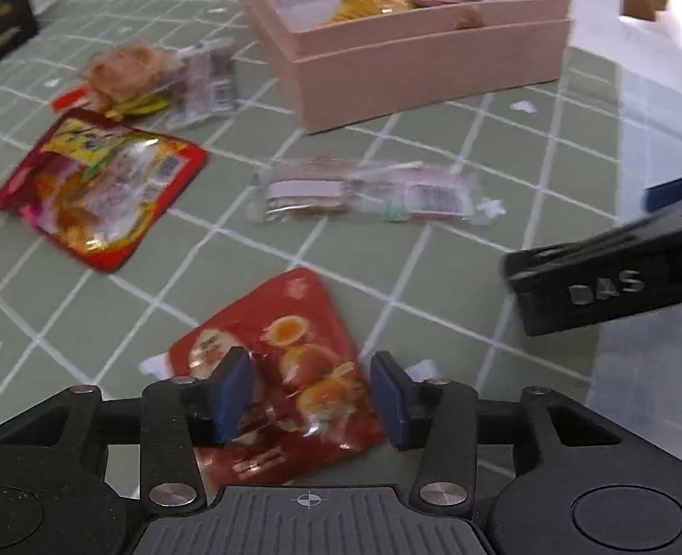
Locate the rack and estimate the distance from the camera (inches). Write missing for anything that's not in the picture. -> missing
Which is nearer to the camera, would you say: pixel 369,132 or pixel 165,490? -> pixel 165,490
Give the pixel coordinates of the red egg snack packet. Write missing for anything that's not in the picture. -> 285,373
